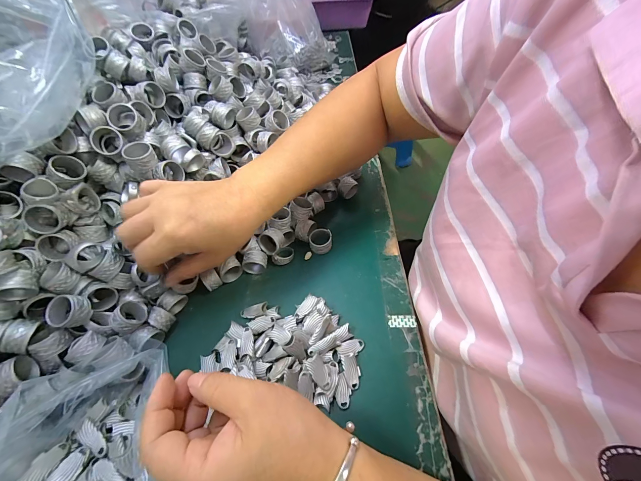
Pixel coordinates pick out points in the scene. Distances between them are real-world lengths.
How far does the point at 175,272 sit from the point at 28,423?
14.8 centimetres

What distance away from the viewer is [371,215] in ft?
1.24

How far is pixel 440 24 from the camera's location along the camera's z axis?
0.740 feet

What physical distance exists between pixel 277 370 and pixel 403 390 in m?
0.12

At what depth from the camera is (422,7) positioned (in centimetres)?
100.0

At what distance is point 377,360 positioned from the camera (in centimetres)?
27.0

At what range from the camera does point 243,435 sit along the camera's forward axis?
0.505ft

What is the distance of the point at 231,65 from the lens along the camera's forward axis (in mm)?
384

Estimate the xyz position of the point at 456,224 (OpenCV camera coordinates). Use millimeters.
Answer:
(109, -13, 226)

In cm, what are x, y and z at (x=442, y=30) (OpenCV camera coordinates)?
(9.5, -16.4, 22.1)

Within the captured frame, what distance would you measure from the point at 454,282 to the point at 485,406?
87 millimetres

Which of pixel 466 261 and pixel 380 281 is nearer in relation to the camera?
pixel 466 261

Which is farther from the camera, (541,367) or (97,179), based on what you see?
(97,179)

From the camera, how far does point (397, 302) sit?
0.30m

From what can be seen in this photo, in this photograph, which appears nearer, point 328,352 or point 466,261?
point 466,261

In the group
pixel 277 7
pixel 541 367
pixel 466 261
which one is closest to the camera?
pixel 541 367

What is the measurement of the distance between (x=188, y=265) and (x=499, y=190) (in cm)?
26.0

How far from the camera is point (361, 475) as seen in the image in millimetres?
160

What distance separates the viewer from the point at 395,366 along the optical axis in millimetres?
266

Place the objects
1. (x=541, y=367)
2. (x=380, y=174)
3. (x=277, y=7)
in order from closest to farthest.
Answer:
1. (x=541, y=367)
2. (x=380, y=174)
3. (x=277, y=7)

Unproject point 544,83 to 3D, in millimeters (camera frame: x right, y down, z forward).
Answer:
(129, -91, 163)

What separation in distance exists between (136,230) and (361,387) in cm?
23.7

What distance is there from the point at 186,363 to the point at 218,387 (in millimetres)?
124
